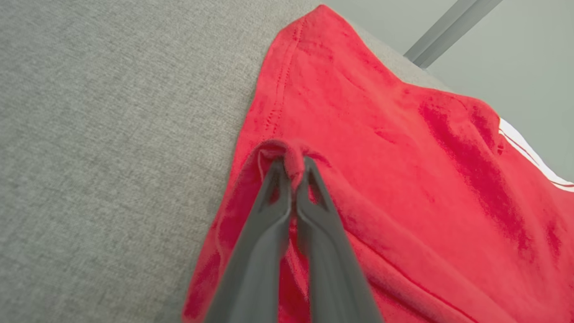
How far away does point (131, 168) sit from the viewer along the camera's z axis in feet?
0.382

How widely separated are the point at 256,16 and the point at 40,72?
5.44 inches

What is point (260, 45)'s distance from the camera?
0.193m

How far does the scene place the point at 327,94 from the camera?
7.67 inches

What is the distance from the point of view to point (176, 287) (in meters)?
0.106

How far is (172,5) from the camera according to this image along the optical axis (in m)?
0.173

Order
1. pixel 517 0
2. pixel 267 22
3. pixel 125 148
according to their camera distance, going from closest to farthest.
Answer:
pixel 125 148, pixel 267 22, pixel 517 0

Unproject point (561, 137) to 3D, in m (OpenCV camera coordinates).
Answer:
(0.697, -0.060, 0.748)

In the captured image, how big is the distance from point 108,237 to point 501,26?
74.2cm

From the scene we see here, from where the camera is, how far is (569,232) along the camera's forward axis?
244 mm

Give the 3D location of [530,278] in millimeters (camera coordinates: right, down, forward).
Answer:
(162, 78, 199)

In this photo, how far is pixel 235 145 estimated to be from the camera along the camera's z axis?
0.474 ft

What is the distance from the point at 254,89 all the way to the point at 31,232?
117 millimetres

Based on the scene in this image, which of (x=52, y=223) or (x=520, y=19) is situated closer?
(x=52, y=223)

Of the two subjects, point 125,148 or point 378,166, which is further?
point 378,166

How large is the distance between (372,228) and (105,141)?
0.126 m

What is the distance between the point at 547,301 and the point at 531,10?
0.594m

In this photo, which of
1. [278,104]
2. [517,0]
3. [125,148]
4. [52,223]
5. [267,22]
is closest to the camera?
[52,223]

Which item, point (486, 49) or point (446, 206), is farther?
point (486, 49)

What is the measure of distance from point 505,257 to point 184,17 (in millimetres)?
253

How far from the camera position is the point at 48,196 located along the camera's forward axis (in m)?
0.099

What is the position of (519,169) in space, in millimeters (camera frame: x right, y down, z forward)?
(209, 8, 269)

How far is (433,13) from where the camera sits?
22.94 inches
